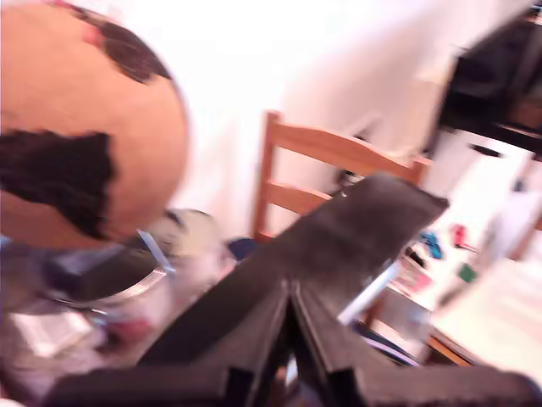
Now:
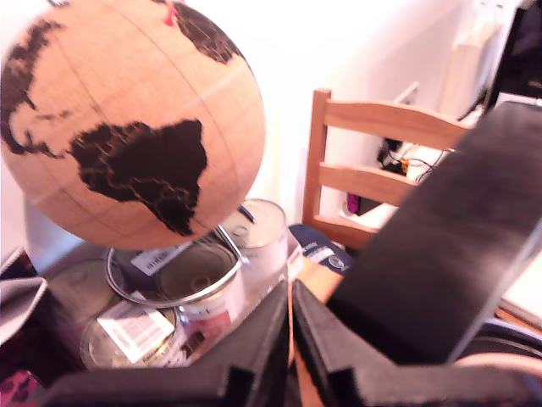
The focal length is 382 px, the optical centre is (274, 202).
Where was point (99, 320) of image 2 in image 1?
[12, 315]
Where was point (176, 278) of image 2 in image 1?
[98, 281]
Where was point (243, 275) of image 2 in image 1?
[170, 282]
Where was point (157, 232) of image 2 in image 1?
[69, 234]
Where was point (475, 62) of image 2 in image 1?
[433, 98]
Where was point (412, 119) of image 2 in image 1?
[351, 148]
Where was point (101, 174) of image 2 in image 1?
[11, 175]
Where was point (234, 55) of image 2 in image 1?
[157, 76]
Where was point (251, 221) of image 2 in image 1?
[184, 231]
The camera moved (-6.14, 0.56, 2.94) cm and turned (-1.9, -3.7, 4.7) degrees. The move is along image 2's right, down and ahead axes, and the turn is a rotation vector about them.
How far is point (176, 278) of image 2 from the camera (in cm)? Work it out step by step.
Same point in image 1: (98, 281)
Lens distortion: small
Without the rotation = (98, 281) rotated by (1.9, 3.7, -4.7) degrees = (134, 279)
Shift in x = 134 − 176 = -42 px
Pixels from centre = 134 − 274 = -140 px
Depth = (focal length × move right − pixels from centre × move ahead) / shift = (382 × (-6.14) − (-140) × 2.94) / (-42) = (-2345.48 − (-411.6)) / (-42) = -1933.88 / (-42) = 46.0 cm
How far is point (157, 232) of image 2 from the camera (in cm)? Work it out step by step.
Same point in image 1: (69, 234)
Lens distortion: small
Without the rotation = (69, 234) rotated by (1.9, 3.7, -4.7) degrees = (103, 236)
Shift in x = 103 − 157 = -54 px
Pixels from centre = 103 − 274 = -171 px
Depth = (focal length × move right − pixels from centre × move ahead) / shift = (382 × (-6.14) − (-171) × 2.94) / (-54) = (-2345.48 − (-502.74)) / (-54) = -1842.74 / (-54) = 34.1 cm
